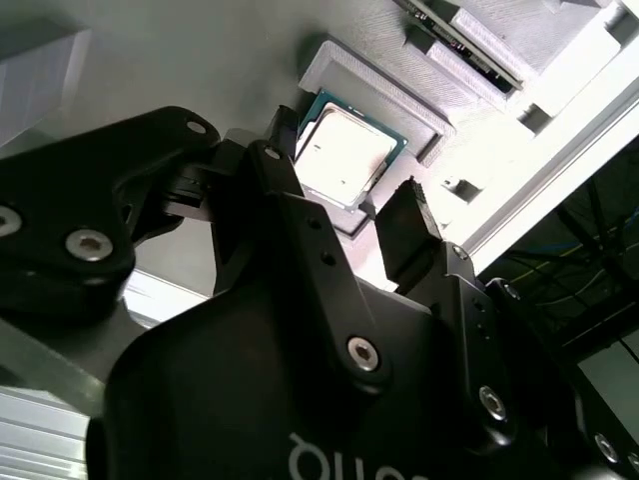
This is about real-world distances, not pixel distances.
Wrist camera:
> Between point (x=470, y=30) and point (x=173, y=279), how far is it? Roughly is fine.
16 centimetres
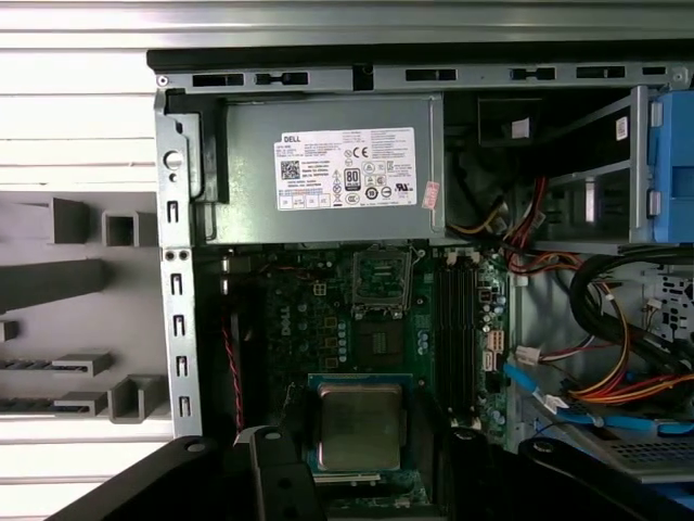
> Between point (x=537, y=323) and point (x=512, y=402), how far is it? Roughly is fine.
8 centimetres
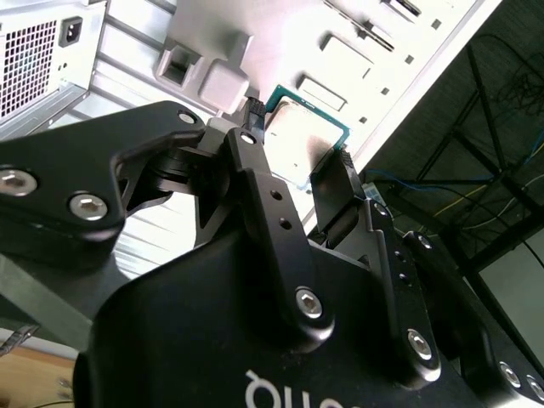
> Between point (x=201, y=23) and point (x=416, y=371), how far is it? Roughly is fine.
36 centimetres
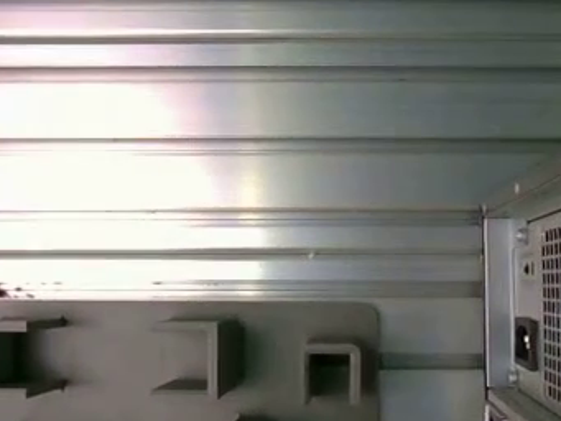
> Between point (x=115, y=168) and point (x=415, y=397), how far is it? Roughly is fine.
21 centimetres
